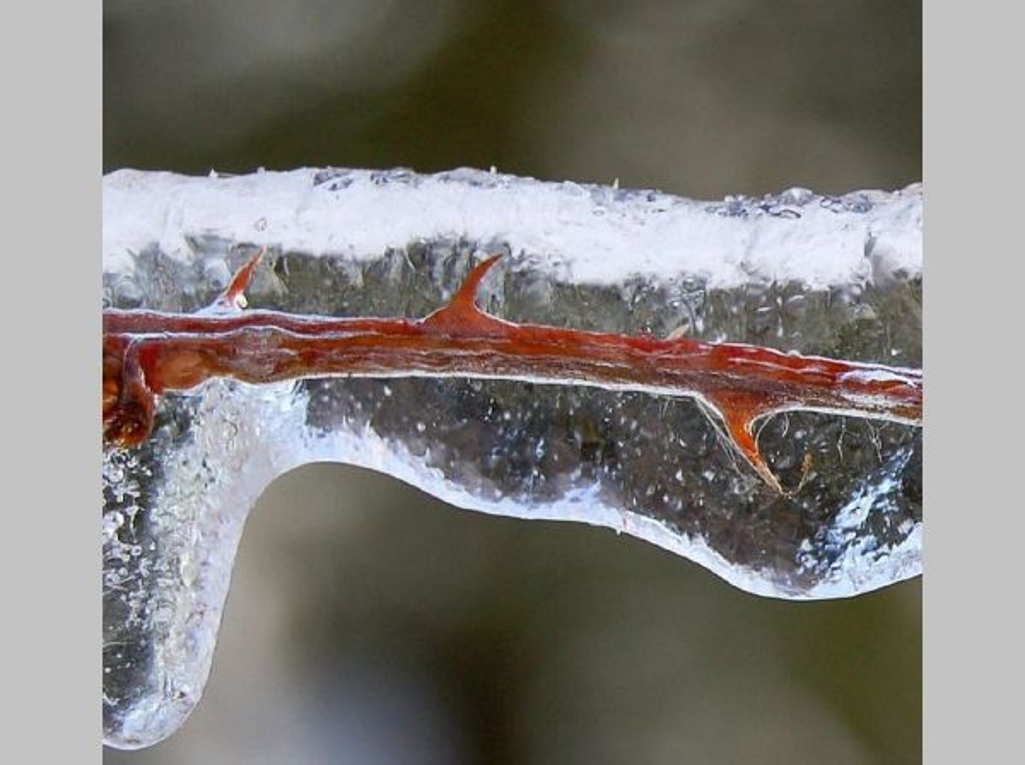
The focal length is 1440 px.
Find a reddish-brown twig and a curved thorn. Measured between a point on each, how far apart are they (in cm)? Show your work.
Reddish-brown twig: at (479, 350), depth ≈ 11.1 cm
Curved thorn: at (467, 308), depth ≈ 11.0 cm
Gap in the image plane ≈ 0.3 cm
Depth gap = 11.1 - 11.0 = 0.1 cm
Distance = √(gap in the image plane² + depth gap²) = √(0.3² + 0.1²) = 0.3 cm
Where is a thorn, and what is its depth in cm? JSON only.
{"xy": [745, 432], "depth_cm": 11.1}
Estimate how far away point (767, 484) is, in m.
0.116
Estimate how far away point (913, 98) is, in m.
0.118
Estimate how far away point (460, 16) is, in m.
0.124
